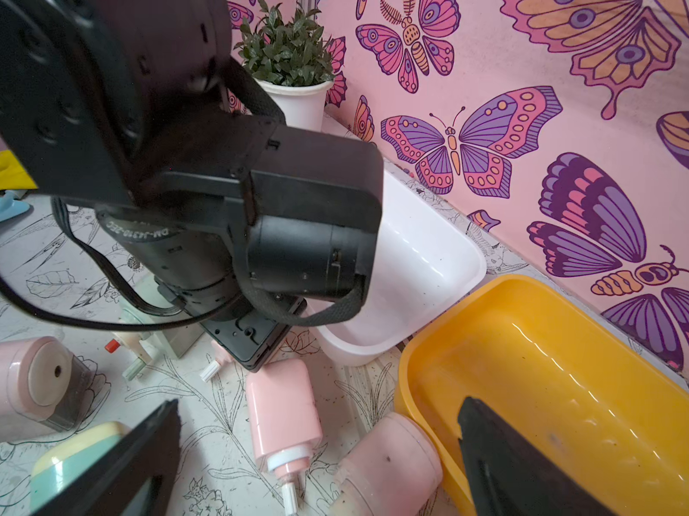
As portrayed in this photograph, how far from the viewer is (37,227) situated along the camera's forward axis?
382 mm

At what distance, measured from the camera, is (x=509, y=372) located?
36.7 cm

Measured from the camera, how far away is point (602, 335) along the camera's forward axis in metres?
0.34

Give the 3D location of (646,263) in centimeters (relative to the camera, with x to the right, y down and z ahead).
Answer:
(40.5, 0.7, 42.9)

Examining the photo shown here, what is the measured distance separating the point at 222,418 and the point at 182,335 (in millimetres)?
88

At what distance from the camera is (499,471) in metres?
0.09

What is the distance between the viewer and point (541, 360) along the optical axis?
0.39 meters

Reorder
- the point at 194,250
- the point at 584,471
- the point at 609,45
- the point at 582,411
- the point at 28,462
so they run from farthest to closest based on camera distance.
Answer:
the point at 609,45, the point at 582,411, the point at 584,471, the point at 28,462, the point at 194,250

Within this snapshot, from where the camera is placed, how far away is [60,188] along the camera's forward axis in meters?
0.09

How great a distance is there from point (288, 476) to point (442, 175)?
0.55 meters

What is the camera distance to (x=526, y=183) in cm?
50.0

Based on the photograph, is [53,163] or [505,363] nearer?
[53,163]

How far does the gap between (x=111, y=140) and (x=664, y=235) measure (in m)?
0.58

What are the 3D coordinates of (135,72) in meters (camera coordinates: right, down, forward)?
(-0.054, -0.045, 0.070)

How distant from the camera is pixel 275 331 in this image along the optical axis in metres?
0.20

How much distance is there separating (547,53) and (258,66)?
0.43m

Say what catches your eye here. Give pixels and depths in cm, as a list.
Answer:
- yellow storage box [541,379]: 37.0 cm

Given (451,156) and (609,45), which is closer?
(609,45)
